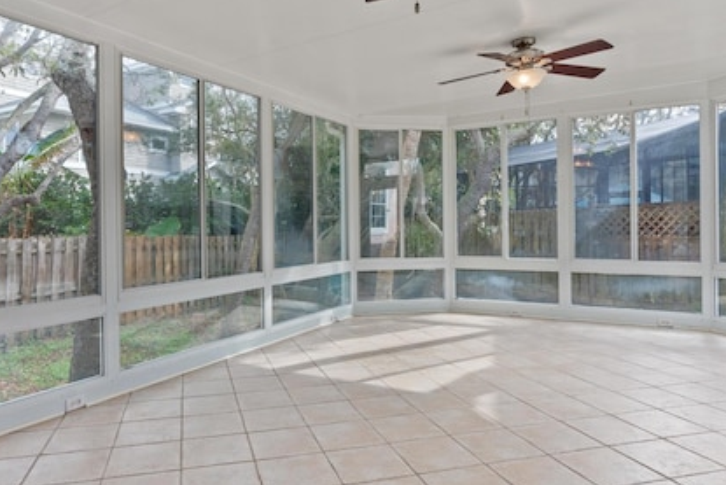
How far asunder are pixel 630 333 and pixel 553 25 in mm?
3633

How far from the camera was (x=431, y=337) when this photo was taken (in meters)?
5.75

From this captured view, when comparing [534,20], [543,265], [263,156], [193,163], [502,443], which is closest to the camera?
[502,443]

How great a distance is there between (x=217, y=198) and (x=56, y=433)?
2.35 meters

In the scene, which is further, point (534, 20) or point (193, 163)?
point (193, 163)

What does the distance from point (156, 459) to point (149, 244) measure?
1803mm

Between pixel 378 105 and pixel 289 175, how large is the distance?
1.50m

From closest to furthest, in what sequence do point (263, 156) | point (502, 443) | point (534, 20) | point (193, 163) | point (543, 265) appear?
point (502, 443) < point (534, 20) < point (193, 163) < point (263, 156) < point (543, 265)

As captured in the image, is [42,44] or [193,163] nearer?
[42,44]

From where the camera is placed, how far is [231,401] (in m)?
3.71

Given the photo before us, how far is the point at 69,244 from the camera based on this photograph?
347cm

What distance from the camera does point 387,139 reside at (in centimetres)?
710

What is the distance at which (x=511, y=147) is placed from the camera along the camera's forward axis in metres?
7.00

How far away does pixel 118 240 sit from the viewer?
3732 millimetres

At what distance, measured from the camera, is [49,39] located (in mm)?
3336

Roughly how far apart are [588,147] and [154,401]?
5.65m

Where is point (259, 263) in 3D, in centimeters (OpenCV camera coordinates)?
(-107, 21, 529)

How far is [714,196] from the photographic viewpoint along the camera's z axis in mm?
5982

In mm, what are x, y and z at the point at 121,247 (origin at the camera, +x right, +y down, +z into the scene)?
(-1814, 38, 3772)

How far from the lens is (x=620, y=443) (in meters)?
3.14

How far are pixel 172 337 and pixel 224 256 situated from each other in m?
0.92

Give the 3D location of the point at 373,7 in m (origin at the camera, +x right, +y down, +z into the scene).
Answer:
(0.06, -1.54, 3.39)

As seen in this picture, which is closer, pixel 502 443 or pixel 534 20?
pixel 502 443
